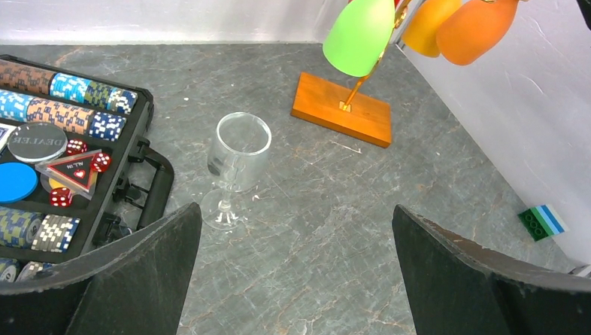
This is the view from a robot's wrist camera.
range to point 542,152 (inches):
28
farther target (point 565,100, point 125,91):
point 565,100
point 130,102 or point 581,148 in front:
point 130,102
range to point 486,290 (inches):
3
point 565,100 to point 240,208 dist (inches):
27
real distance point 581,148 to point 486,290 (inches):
31
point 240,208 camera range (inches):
20
